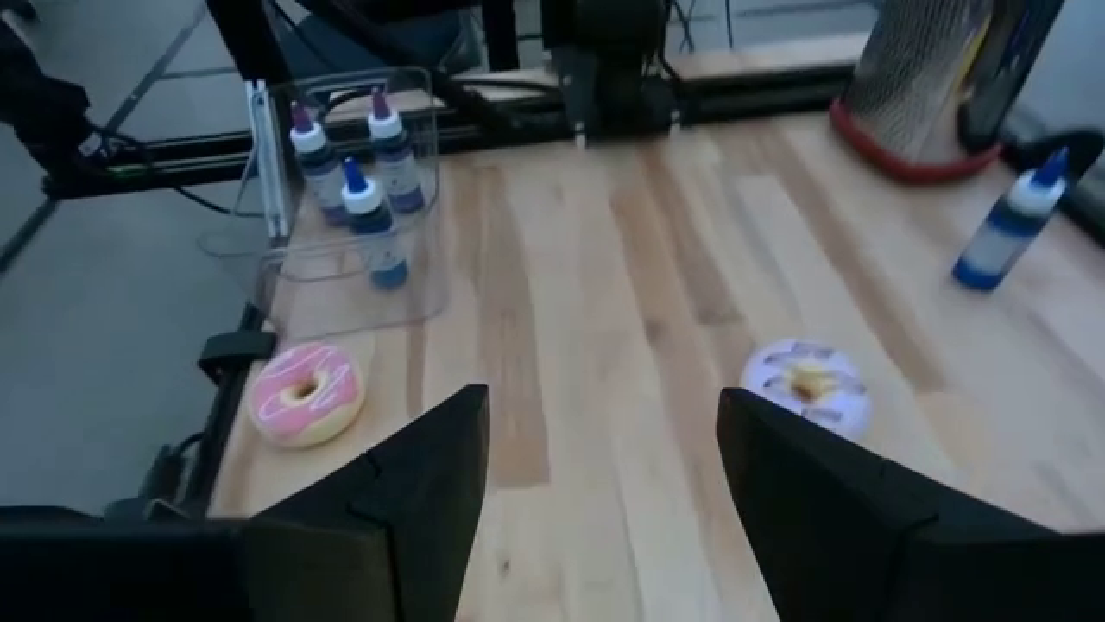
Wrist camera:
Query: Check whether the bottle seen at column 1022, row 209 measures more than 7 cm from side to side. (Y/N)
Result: N
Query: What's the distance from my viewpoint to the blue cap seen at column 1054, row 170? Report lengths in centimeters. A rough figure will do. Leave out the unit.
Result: 39
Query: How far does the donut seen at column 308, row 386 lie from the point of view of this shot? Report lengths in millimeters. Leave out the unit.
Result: 410
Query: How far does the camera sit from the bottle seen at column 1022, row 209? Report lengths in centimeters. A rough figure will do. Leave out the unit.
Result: 40
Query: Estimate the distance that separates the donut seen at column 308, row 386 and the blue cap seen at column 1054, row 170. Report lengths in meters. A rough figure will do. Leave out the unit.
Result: 0.55
